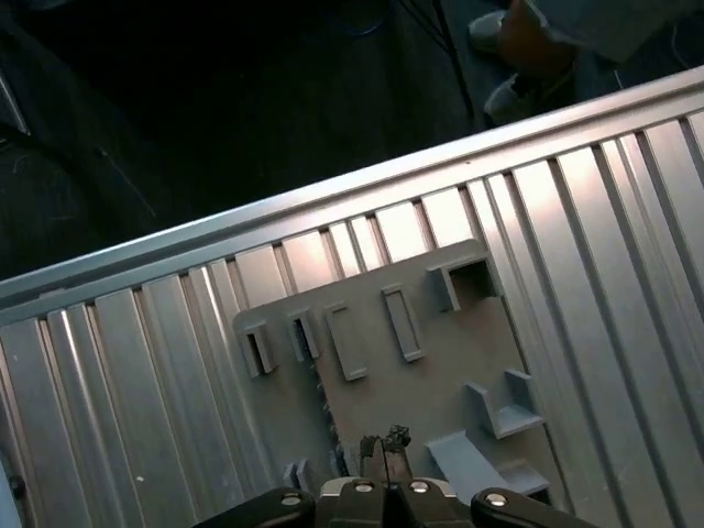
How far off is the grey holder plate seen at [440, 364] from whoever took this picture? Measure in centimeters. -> 34.1cm.
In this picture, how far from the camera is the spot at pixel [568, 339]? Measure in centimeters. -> 34.9cm.
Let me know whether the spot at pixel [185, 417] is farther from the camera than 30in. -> No.
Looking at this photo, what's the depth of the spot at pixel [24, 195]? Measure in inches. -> 45.6in.
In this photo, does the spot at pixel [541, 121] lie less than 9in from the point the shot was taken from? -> No.
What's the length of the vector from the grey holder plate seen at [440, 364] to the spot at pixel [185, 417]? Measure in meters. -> 0.205m.
